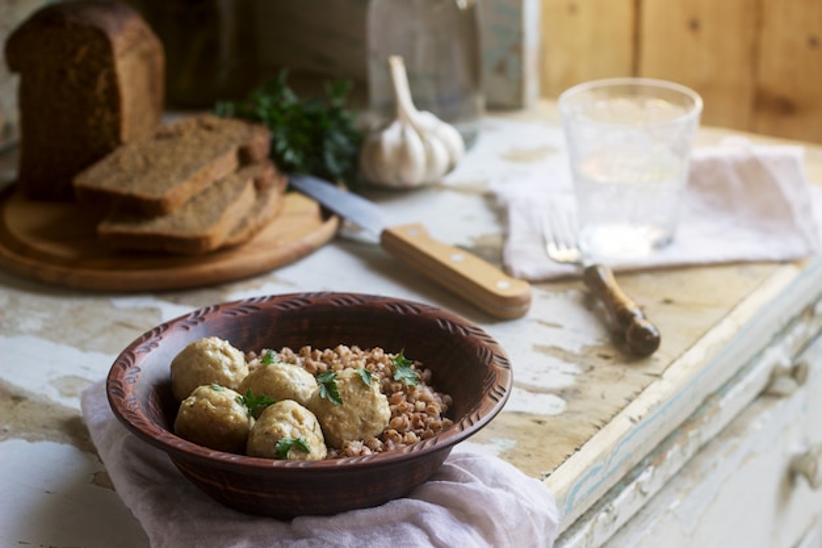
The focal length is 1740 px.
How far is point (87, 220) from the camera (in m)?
1.128
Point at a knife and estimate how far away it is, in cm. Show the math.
Position in the image: (426, 251)
Edge pixels: (289, 175), (525, 309)
Apparent span = √((525 - 289)² + (309 - 175)²) = 271 px
Physical span ≈ 16.1 cm
Depth = focal length · physical span / apparent span = 1740 · 16.1 / 271 = 103.4 cm
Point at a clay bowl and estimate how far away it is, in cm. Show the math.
Position in the image: (319, 329)
Edge pixels: (114, 411), (508, 380)
Apparent span = √((508 - 114)² + (411 - 380)²) = 395 px
Physical span ≈ 18.7 cm
Depth = focal length · physical span / apparent span = 1740 · 18.7 / 395 = 82.4 cm
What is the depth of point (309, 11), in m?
1.418
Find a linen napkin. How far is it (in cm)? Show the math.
Position in the image: (709, 222)
Edge pixels: (507, 222), (820, 201)
Apparent span = √((820 - 507)² + (222 - 201)²) = 314 px
Physical span ≈ 19.9 cm
Depth = focal length · physical span / apparent span = 1740 · 19.9 / 314 = 110.3 cm
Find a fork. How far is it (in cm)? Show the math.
Position in the image: (600, 284)
Edge pixels: (544, 216), (654, 351)
Apparent span = √((654 - 544)² + (351 - 216)²) = 174 px
Physical span ≈ 9.9 cm
Depth = focal length · physical span / apparent span = 1740 · 9.9 / 174 = 99.0 cm
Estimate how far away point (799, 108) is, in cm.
139.3
